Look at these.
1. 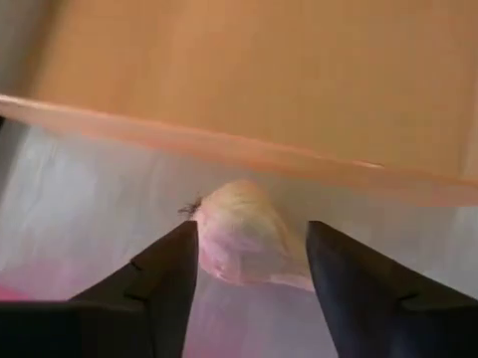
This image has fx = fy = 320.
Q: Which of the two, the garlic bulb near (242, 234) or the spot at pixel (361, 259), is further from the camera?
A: the garlic bulb near (242, 234)
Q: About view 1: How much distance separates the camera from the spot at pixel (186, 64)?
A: 17.3 cm
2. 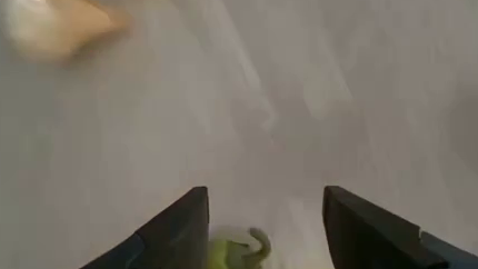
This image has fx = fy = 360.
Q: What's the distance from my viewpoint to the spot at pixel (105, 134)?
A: 23.4 cm
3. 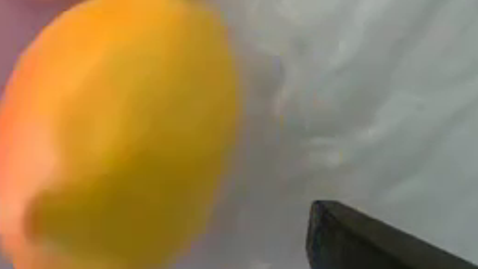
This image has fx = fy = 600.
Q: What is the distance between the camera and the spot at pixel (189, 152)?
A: 12.2 cm
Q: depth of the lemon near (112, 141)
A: 11.0 cm
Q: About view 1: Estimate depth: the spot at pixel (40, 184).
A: 17.6 cm
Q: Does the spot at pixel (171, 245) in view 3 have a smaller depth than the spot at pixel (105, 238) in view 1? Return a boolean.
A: true
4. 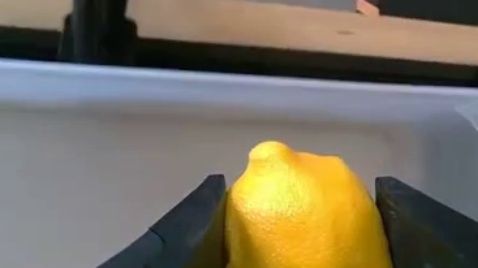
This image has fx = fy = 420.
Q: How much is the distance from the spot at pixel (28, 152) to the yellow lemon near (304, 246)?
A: 12.4 cm
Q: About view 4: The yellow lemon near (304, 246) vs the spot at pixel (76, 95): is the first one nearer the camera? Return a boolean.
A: true
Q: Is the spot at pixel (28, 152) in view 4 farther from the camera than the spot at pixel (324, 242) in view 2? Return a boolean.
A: false
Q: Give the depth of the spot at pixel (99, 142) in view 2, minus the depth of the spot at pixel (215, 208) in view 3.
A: 8.3 cm
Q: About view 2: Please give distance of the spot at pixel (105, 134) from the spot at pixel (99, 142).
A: 0.7 cm
